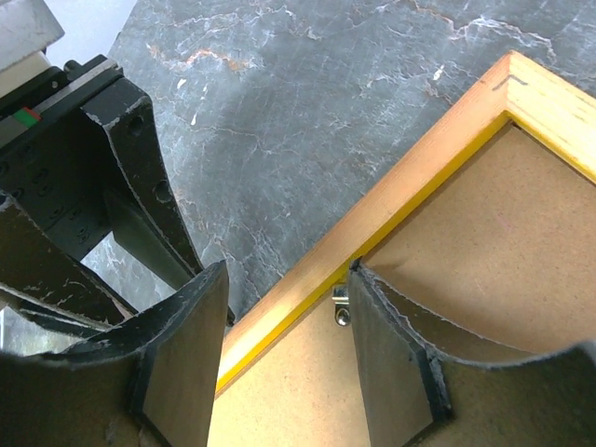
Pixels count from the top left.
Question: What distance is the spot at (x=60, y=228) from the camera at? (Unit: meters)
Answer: 0.160

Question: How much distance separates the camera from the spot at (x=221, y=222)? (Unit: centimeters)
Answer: 23.8

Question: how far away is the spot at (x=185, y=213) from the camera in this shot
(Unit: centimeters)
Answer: 26.5

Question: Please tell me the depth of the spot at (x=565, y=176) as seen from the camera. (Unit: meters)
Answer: 0.119

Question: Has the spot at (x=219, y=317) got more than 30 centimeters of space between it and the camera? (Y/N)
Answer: N

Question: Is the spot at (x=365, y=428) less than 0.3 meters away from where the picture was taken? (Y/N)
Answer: Y

